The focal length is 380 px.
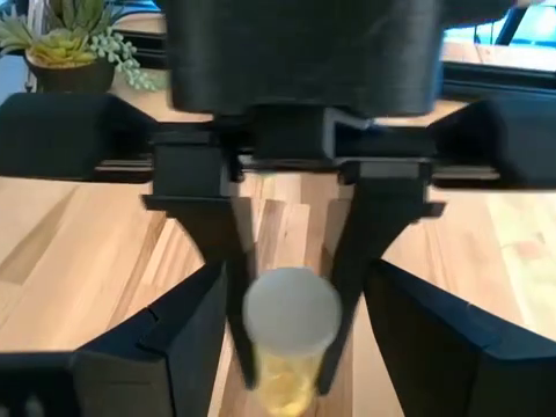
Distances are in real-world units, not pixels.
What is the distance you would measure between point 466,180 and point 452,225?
0.841 feet

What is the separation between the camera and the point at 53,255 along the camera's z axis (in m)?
0.32

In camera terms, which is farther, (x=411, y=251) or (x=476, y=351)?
(x=411, y=251)

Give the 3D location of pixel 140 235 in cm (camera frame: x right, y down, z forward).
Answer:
(-12.5, 2.5, 33.7)

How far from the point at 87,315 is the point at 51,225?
0.11m

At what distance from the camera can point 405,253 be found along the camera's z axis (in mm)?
341

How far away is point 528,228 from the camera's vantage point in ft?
1.20

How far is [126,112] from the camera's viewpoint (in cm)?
10.9

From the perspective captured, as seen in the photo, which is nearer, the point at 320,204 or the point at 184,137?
the point at 184,137

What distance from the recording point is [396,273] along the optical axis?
0.306 feet

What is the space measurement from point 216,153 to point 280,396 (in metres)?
0.09

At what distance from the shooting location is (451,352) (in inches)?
2.60

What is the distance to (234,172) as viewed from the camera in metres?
0.12

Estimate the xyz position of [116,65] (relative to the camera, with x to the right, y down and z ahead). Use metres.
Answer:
(-0.201, -0.178, 0.458)

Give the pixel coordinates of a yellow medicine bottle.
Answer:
[289,377]

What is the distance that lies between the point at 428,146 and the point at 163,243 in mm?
263

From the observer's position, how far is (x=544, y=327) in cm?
29.9

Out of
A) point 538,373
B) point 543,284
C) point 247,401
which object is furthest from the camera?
point 543,284
